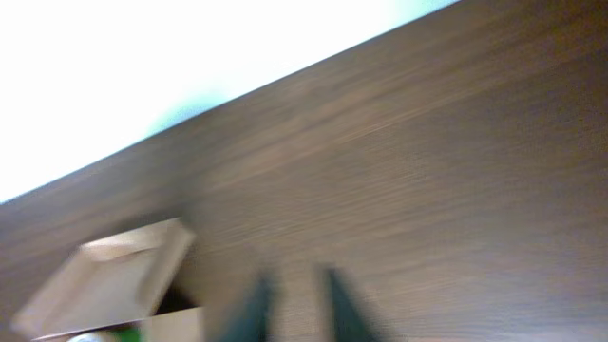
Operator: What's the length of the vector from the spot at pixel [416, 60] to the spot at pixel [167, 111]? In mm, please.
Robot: 408
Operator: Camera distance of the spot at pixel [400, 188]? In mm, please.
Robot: 395
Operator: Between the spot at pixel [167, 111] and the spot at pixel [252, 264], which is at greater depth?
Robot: spot at pixel [167, 111]
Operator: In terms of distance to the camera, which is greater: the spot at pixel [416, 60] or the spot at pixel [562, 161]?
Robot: spot at pixel [416, 60]
